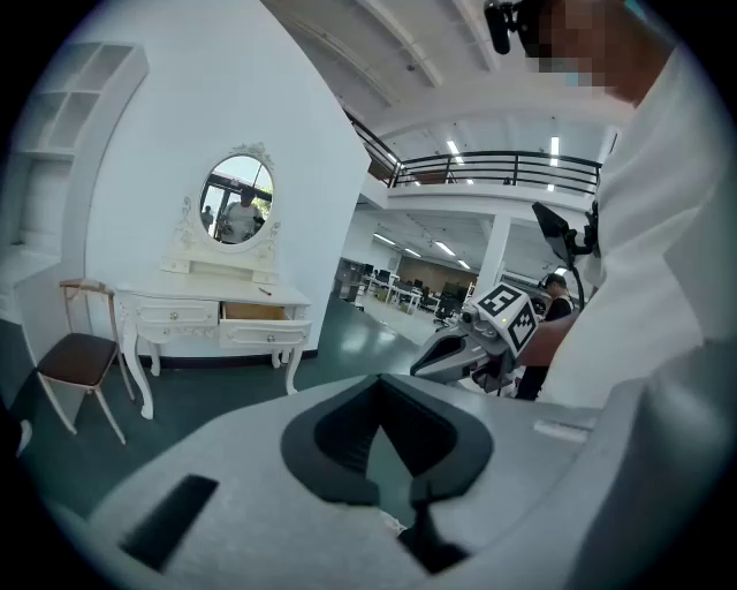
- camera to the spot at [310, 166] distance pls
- roughly 116.5 cm
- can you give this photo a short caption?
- a fisheye view of a vanity and a chair by a wall, with someone holding a gripper device in a big open office.
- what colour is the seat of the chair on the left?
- dark brown
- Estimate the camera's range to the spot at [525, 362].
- roughly 20.6 cm
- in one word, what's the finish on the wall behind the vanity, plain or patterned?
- plain
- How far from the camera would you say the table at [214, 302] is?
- roughly 66.9 cm
